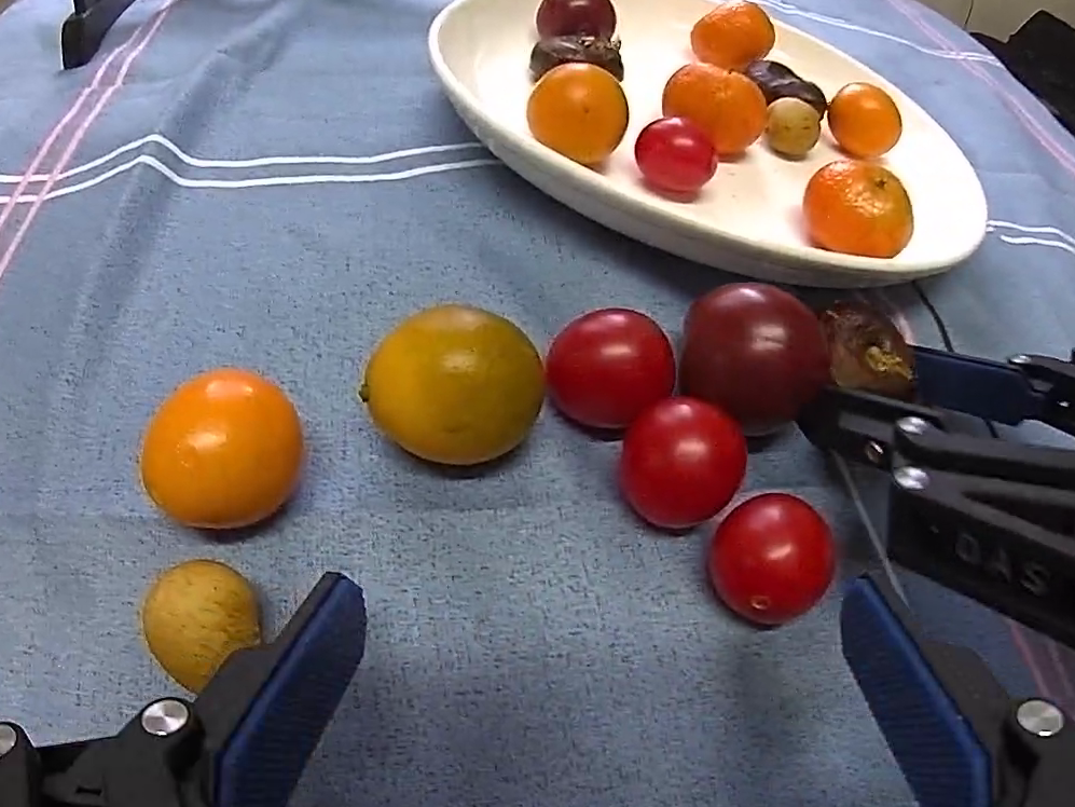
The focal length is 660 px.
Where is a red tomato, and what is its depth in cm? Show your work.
Pixel: (685, 452)
Opposite edges: (641, 515), (720, 410)
Apparent span = √((720 - 641)² + (515 - 410)²) = 131 px
True span ≈ 3.0 cm
Depth = focal length × true span / apparent span = 660 × 3.0 / 131 = 15.1 cm
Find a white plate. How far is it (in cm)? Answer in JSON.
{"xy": [476, 68], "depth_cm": 25.5}
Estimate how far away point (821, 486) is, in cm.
18.1
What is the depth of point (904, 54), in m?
0.487
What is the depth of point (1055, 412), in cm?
16.7
